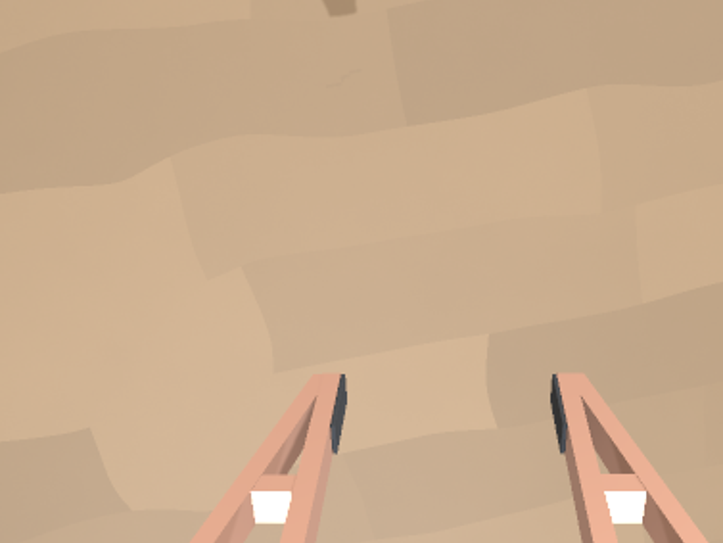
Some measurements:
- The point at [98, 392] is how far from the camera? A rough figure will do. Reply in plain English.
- From where the picture was taken, the point at [98, 392] is about 21 cm away.
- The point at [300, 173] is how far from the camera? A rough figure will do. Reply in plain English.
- From where the picture was taken, the point at [300, 173] is about 19 cm away.
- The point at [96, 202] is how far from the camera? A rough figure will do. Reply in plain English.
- From where the picture was taken, the point at [96, 202] is about 20 cm away.
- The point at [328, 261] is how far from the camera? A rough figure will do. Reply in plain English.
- From where the picture was taken, the point at [328, 261] is about 20 cm away.
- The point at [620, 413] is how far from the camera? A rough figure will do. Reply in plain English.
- From where the picture was taken, the point at [620, 413] is about 22 cm away.
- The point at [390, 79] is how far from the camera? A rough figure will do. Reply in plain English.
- From where the picture was taken, the point at [390, 79] is about 19 cm away.
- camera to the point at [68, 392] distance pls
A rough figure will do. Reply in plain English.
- The estimated depth of the point at [68, 392] from the camera is 21 cm.
